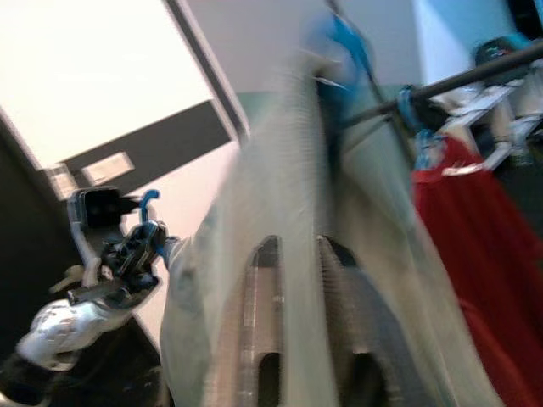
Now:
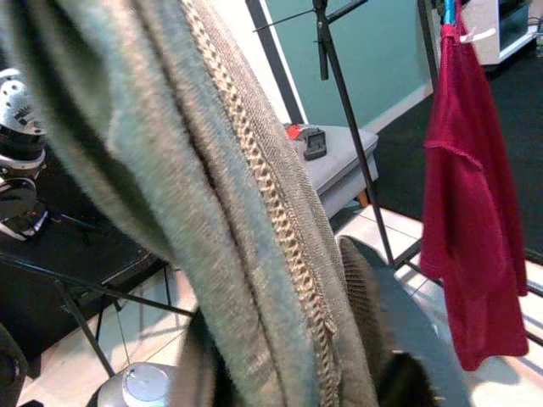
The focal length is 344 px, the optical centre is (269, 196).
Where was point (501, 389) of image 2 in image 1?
out of view
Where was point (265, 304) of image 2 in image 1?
moved
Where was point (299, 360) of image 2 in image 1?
moved
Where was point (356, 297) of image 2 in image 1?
on the gripper
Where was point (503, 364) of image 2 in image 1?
out of view
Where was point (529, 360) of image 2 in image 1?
out of view
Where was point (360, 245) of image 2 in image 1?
on the gripper
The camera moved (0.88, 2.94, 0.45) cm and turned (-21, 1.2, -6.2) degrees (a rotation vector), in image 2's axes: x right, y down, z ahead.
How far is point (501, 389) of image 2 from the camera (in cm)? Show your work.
In image 1: out of view, so can't triangulate
Estimated depth ≈ 79.5 cm
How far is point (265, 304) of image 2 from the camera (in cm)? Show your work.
In image 1: it moved, so can't triangulate
Estimated depth ≈ 6.2 cm
